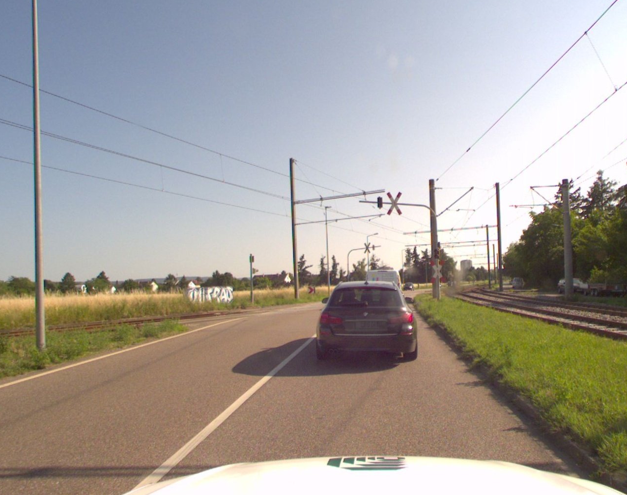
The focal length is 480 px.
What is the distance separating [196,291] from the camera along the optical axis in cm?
2886

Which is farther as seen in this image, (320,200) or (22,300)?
(320,200)

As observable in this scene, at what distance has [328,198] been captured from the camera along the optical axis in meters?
34.9

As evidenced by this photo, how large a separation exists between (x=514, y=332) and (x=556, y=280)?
51.8m

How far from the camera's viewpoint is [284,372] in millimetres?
7662

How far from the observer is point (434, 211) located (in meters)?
29.0

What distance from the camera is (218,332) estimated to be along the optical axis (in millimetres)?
13849

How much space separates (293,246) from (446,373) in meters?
29.3

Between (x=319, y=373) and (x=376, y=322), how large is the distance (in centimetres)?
127

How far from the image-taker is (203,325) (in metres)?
16.1

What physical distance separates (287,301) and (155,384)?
86.5 feet

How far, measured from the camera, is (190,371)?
26.3 feet

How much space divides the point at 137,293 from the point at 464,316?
1687cm

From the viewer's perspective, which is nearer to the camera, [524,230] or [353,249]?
[353,249]

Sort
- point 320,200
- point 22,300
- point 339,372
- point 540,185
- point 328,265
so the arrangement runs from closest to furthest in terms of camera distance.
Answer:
point 339,372
point 22,300
point 540,185
point 320,200
point 328,265

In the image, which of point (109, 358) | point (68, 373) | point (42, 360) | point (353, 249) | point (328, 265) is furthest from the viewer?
point (353, 249)

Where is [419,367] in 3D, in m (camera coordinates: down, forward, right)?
(2.01, 7.85, 1.83)

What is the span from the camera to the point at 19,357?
9.32 metres

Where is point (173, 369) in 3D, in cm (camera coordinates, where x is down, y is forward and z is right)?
(206, 827, -235)

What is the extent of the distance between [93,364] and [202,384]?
3.06 m

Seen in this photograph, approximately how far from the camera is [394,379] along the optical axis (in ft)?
23.1

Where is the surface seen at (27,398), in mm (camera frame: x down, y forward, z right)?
(1960, 6490, -3676)

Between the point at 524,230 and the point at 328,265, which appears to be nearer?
the point at 328,265
